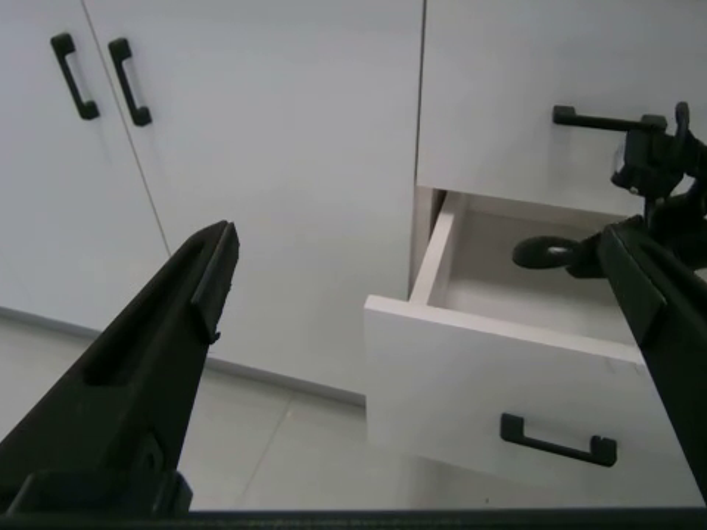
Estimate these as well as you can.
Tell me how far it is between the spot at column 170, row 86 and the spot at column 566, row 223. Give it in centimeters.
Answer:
~55 cm
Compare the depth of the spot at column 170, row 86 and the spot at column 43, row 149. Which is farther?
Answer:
The more distant is the spot at column 43, row 149.
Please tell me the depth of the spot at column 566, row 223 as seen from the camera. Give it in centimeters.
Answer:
Estimated at 67 cm.
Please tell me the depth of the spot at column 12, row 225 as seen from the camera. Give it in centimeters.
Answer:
Approximately 83 cm.
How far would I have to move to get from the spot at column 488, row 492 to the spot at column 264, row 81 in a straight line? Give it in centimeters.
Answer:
About 67 cm apart.
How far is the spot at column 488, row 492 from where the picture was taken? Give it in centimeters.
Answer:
I'd say 75 cm.
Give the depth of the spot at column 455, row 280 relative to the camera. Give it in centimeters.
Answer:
About 62 cm.
